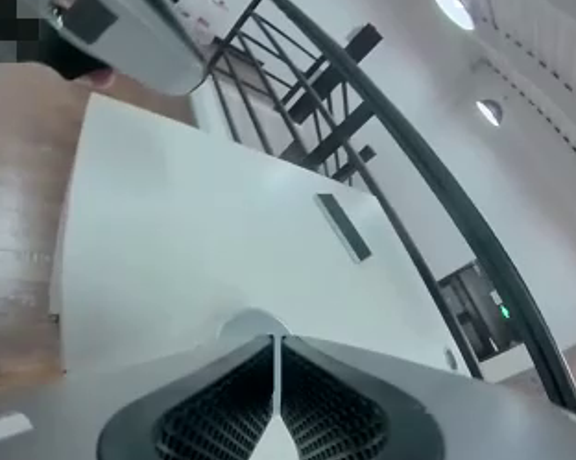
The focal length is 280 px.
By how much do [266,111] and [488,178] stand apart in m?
4.723

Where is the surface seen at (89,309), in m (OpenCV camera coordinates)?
(-0.157, 0.067, 0.191)

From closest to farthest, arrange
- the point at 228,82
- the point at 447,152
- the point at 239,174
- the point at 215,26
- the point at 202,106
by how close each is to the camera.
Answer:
the point at 239,174
the point at 202,106
the point at 228,82
the point at 215,26
the point at 447,152

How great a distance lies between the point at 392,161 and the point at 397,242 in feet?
17.919

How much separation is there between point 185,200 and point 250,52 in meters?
1.699

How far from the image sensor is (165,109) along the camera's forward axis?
5.477 feet

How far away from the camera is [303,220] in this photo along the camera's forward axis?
1.576 feet

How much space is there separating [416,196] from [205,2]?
4.947 metres

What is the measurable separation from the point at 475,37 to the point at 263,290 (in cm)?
554.2

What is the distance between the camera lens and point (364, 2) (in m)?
3.072

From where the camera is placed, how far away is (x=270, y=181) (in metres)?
0.477

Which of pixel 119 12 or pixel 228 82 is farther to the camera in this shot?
pixel 228 82

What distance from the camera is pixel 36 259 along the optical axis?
2.791 feet

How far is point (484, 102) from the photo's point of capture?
12.473 ft

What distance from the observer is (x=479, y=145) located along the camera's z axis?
191.62 inches

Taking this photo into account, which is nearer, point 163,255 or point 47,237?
point 163,255

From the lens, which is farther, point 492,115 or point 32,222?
point 492,115

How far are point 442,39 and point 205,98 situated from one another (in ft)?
14.878

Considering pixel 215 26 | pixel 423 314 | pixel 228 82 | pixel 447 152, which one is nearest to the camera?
pixel 423 314

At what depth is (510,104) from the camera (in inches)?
172.06

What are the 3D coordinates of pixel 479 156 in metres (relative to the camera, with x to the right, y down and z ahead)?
(3.866, -1.412, 4.879)

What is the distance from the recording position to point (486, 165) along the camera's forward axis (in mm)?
4782

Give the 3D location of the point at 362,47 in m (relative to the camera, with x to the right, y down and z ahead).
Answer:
(0.722, -1.704, 2.252)
